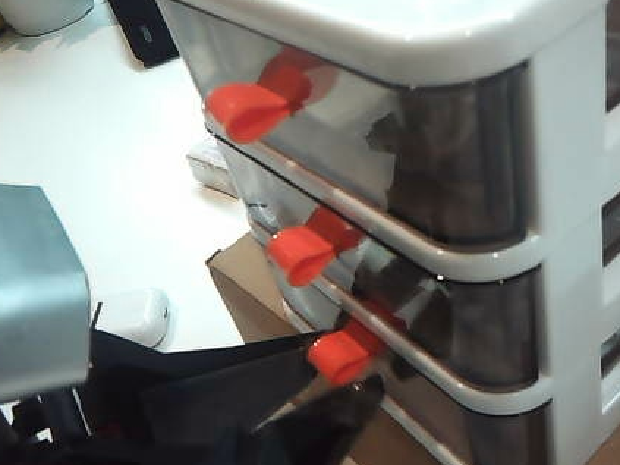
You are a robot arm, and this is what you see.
Operator: Which is farther away in this picture, the lowest handle located at (346, 354) or pixel (592, 280)?
Robot: lowest handle located at (346, 354)
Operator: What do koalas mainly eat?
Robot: Koalas mainly eat eucalyptus leaves.
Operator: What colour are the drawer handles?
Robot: Orange-red
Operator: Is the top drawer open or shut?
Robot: Shut
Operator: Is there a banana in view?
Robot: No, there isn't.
